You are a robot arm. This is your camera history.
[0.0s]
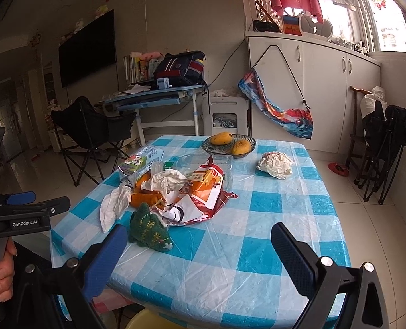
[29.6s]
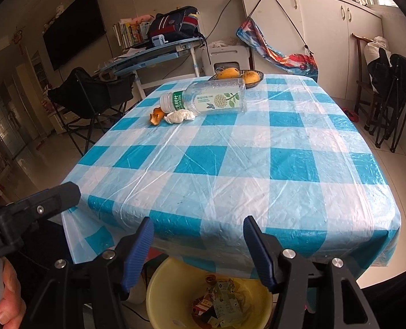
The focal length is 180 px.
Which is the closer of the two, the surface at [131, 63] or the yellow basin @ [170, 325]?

the yellow basin @ [170, 325]

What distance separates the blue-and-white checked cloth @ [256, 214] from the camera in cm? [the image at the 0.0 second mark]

25.9 cm

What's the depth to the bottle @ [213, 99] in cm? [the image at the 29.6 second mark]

28.0 cm

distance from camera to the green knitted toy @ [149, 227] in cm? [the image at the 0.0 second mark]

20.4 cm

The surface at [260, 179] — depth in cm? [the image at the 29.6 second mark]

17.0 cm

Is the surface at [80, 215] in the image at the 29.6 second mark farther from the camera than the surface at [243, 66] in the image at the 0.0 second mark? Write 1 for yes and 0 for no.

0

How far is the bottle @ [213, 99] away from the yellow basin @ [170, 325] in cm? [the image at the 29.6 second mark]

42.4 cm

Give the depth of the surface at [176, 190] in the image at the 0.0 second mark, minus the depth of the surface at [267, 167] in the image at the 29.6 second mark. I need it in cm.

11.4 cm

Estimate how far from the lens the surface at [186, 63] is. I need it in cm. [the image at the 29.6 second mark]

138.6 cm

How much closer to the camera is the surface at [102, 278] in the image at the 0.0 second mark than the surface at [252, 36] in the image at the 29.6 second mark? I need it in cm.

86.5 cm

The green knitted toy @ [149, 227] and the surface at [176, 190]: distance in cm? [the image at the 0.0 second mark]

10.1 cm

